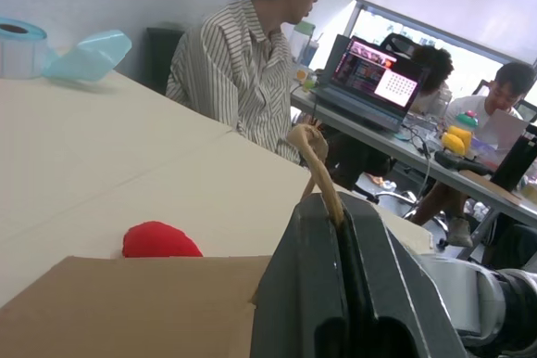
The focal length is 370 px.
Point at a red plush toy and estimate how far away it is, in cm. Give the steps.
Pixel: (151, 239)
Opposite edges: (123, 240), (189, 239)
Apparent size = sqrt((189 - 123)^2 + (240 - 239)^2) = 66 px
Physical size: about 6.0 cm
Depth = focal length * physical size / apparent size = 370 * 6.0 / 66 = 33.6 cm
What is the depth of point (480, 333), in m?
0.265
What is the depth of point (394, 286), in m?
0.062
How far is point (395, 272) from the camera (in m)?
0.064
